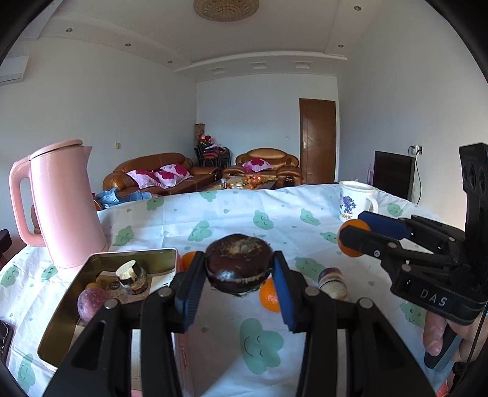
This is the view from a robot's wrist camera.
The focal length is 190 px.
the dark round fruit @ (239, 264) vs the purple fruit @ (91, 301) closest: The dark round fruit.
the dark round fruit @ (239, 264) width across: 4.0 centimeters.
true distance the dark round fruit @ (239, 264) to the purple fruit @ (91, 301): 17.3 centimeters.
